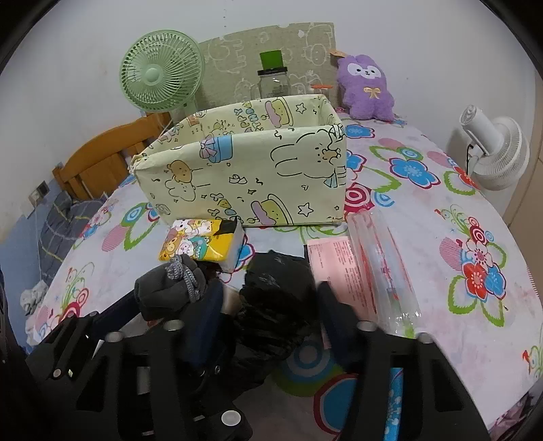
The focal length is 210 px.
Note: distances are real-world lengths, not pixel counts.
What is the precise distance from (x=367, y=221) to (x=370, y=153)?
194 mm

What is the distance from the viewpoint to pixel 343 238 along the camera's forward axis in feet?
0.57

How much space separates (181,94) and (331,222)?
43.6cm

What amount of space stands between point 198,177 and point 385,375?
179 millimetres

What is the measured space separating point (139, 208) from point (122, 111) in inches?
23.63

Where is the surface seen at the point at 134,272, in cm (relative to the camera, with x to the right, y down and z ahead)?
(-15.2, 4.5, 19.7)

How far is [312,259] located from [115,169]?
0.95 meters

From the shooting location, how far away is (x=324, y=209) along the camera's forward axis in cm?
17.8

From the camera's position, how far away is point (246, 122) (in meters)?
0.26

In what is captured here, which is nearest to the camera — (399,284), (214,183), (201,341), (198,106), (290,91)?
(201,341)

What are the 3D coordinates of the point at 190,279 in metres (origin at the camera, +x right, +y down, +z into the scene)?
(-0.055, 0.032, 0.135)

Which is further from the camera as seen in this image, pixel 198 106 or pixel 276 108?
pixel 198 106

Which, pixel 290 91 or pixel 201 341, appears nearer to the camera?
pixel 201 341

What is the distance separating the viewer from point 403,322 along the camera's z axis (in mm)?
101

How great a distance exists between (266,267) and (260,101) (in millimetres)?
233

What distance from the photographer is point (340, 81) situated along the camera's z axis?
0.41 metres

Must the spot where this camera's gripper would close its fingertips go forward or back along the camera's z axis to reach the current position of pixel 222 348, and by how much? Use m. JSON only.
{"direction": "back", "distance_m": 0.035}

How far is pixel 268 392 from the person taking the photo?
0.10 metres

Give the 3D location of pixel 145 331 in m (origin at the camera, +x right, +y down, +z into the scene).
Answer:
(-0.110, 0.088, 0.145)

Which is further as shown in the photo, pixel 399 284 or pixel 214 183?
pixel 214 183

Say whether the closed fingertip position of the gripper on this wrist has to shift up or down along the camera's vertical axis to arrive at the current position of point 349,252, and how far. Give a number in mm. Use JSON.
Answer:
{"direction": "up", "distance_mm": 20}

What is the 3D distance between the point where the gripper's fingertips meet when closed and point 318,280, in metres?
0.04

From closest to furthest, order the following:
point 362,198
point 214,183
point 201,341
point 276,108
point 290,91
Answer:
1. point 201,341
2. point 214,183
3. point 362,198
4. point 276,108
5. point 290,91

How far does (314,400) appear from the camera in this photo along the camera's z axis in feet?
0.32

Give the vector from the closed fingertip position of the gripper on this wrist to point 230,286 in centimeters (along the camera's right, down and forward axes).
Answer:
(-3.4, 0.8, 3.7)

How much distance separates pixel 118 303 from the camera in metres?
0.12

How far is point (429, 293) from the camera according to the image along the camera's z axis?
0.412ft
